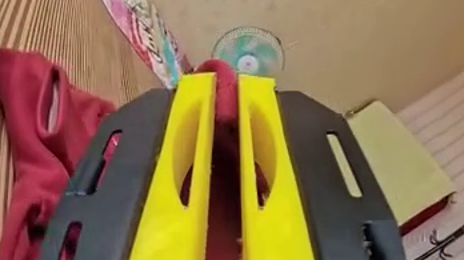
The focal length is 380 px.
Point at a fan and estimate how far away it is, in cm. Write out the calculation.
Pixel: (250, 51)
Endpoints: (214, 47), (282, 54)
Size in the image = sqrt((282 - 214)**2 + (54 - 47)**2) = 68 px
True size ~ 34.1 cm
Depth = focal length * true size / size in the image = 380 * 34.1 / 68 = 190.6 cm
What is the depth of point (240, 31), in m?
1.869
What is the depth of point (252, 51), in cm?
186.6
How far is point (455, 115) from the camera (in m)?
2.742
